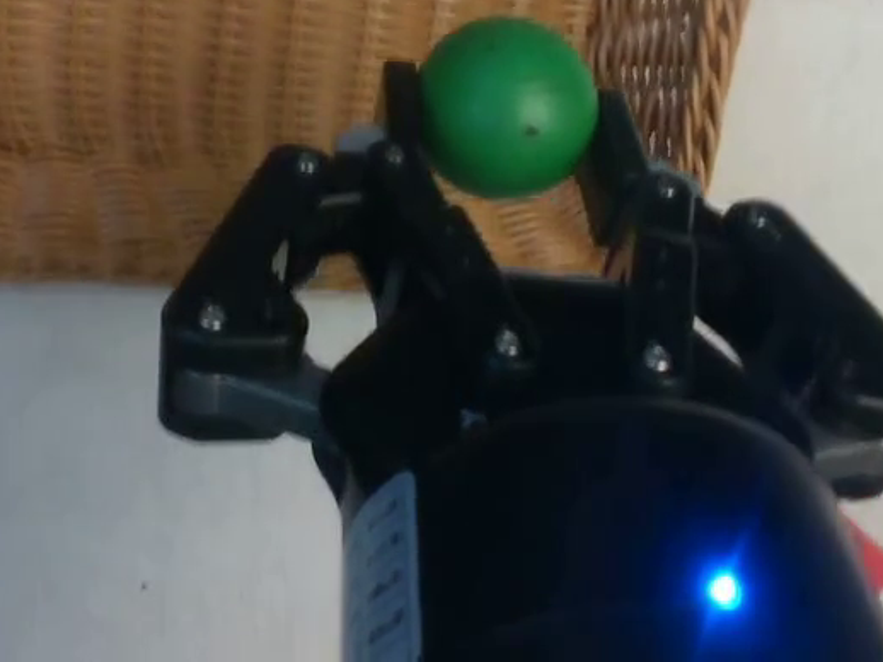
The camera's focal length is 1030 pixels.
The wicker basket @ (x=79, y=31) appears at a camera distance of 361 mm.
The physical width of the green ball @ (x=507, y=89) comes out to 35 mm.
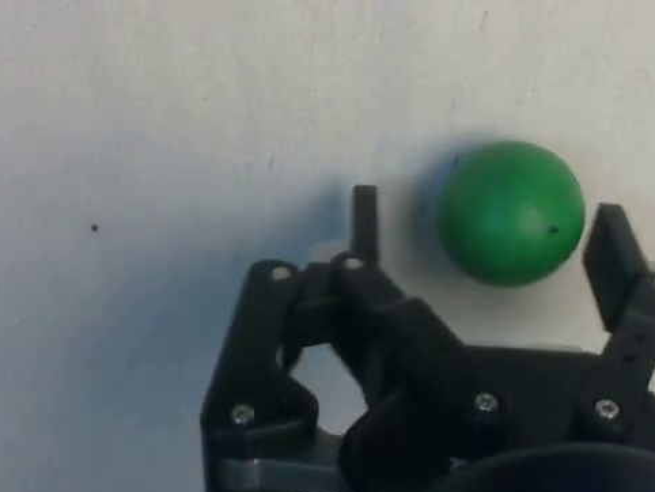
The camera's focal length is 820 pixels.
The green ball @ (x=510, y=224) appears at a camera distance of 226 mm.
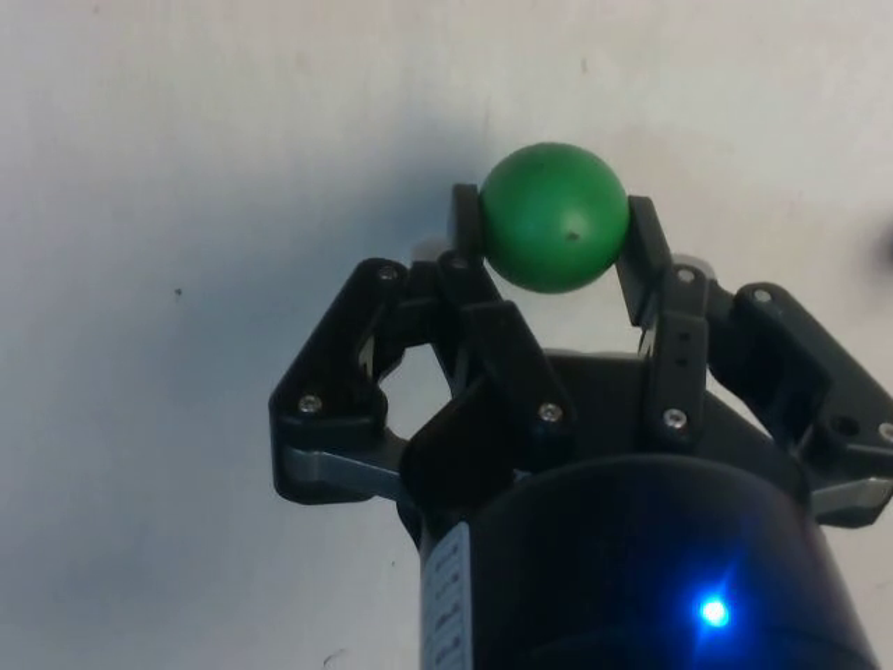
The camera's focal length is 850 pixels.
The green ball @ (x=553, y=201) appears at a camera distance of 205 mm.
